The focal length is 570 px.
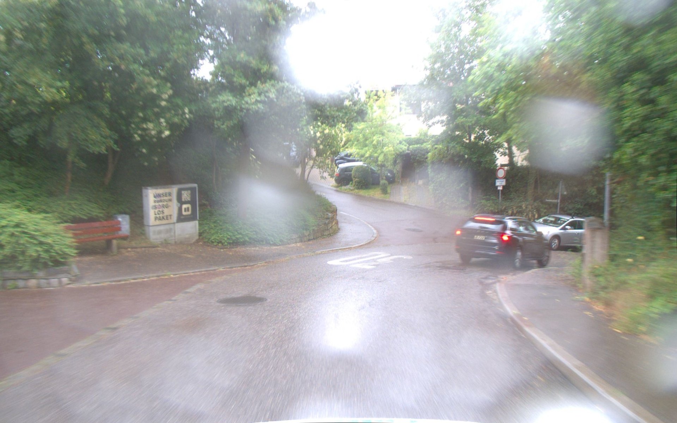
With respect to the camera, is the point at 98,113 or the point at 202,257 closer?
the point at 202,257

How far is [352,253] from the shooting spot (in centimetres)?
1770

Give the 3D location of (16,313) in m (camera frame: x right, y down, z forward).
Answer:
(-4.69, 1.44, 8.14)

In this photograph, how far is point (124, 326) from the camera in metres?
7.16

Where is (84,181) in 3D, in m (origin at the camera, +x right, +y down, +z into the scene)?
(-7.31, -0.72, 16.04)

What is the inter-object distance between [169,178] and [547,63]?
43.3ft

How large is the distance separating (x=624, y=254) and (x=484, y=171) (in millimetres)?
22623

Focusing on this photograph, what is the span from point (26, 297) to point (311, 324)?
552 centimetres

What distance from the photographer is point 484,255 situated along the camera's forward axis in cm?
1592

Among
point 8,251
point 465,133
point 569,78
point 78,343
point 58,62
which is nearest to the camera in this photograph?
point 78,343

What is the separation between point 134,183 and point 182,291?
877cm

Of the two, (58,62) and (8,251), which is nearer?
(8,251)

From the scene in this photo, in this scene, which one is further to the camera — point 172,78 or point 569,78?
point 172,78

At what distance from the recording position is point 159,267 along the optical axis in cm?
1270

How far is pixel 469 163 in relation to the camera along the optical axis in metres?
31.4

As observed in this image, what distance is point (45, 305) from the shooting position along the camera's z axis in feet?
28.7

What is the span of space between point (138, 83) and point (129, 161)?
6032mm

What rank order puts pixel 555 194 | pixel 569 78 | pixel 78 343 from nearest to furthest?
pixel 78 343 < pixel 569 78 < pixel 555 194

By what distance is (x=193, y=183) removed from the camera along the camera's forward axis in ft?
64.2

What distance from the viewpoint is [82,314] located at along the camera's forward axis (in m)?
7.91

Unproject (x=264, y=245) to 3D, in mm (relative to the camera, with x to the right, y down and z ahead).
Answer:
(-2454, 1087, 17522)

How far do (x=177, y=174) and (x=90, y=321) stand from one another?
12425 millimetres

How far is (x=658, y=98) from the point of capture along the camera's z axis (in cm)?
690
